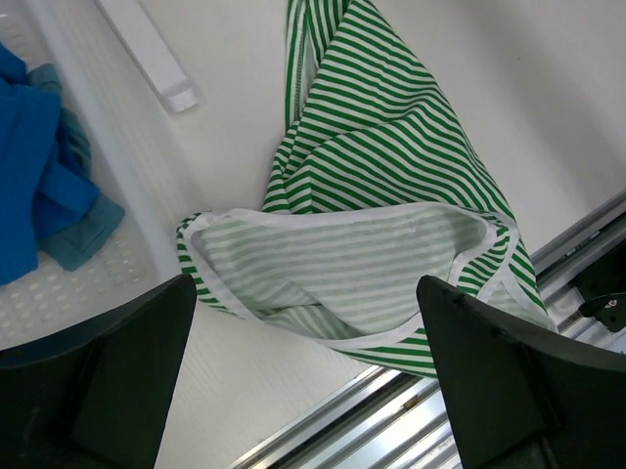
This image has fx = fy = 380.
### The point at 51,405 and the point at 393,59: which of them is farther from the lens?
The point at 393,59.

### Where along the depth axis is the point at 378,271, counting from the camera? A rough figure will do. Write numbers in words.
Thirty-three centimetres.

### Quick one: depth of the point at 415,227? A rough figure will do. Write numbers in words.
Thirty-three centimetres.

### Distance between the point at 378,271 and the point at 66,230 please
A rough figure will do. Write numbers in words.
Twenty-six centimetres.

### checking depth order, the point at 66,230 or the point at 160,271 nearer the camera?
The point at 160,271.

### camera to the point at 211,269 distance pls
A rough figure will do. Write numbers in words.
Thirty-two centimetres.

